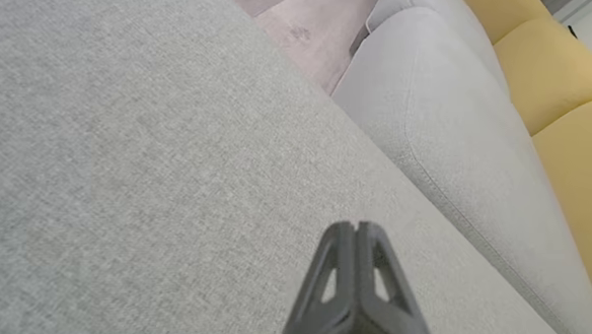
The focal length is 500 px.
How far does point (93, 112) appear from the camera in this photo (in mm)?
198

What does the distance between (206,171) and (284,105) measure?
11.0cm

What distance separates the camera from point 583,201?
1.150m

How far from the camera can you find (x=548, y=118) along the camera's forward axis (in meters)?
1.622

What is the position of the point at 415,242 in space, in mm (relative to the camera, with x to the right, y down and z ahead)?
(81, 51, 329)

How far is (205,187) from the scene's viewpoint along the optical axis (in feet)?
0.699

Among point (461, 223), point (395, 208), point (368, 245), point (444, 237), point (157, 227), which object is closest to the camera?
point (368, 245)

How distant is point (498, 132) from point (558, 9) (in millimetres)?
2956

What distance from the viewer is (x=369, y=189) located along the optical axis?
0.329m

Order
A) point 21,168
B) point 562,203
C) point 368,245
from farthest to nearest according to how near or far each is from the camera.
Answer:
1. point 562,203
2. point 21,168
3. point 368,245

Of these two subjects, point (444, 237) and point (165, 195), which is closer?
point (165, 195)

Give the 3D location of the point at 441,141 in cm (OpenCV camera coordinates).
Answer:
(19.7, -3.5, 66.2)

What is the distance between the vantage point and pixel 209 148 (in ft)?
0.760

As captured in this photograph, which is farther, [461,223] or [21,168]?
[461,223]

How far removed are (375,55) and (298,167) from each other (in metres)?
0.887

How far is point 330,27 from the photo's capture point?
182.5 cm

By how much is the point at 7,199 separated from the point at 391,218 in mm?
230

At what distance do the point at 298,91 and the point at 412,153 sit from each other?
297mm

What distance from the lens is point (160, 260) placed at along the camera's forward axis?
0.176 m

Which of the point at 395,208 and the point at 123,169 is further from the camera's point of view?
the point at 395,208

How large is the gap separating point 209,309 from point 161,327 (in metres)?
0.020

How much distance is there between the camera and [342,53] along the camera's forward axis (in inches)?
68.80

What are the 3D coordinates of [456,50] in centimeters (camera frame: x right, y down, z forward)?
(39.2, -28.6, 119.6)
